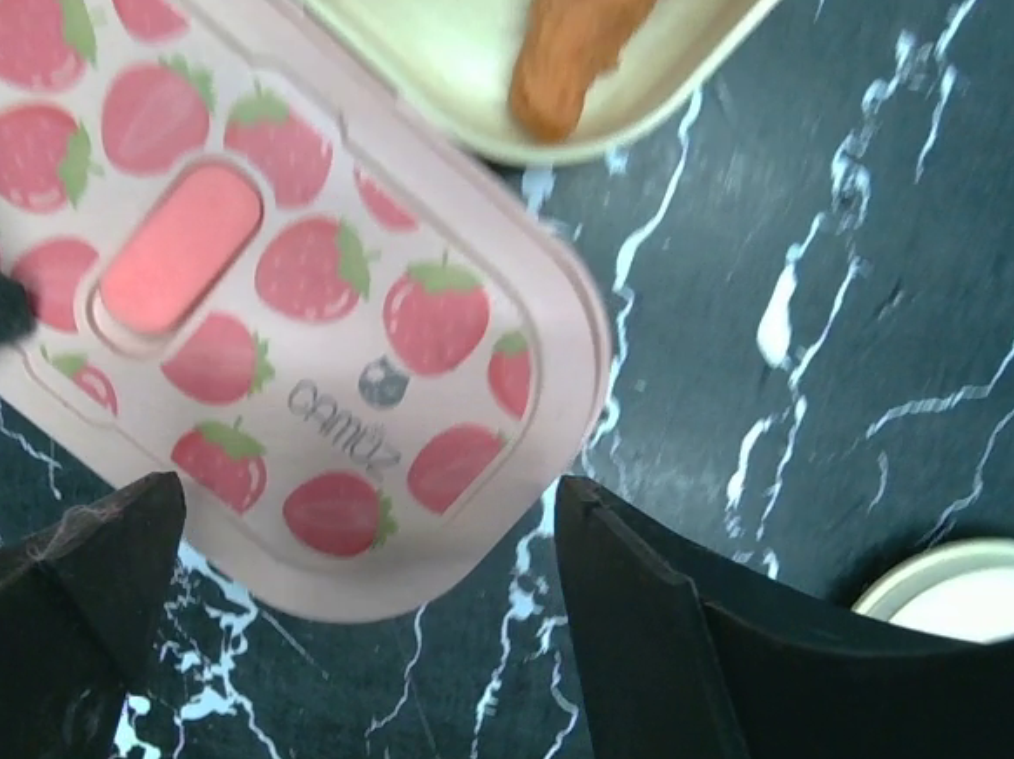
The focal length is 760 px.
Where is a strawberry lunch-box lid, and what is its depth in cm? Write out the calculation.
Location: (321, 340)
Edge pixels: (11, 403), (336, 44)
Size in pixels = √((336 - 11)² + (403 - 44)²) = 484 px
True size ≈ 10.5 cm
Distance = focal length · true size / size in pixels = 760 · 10.5 / 484 = 16.5 cm
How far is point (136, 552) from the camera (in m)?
0.124
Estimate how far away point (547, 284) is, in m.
0.161
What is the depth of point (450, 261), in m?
0.159
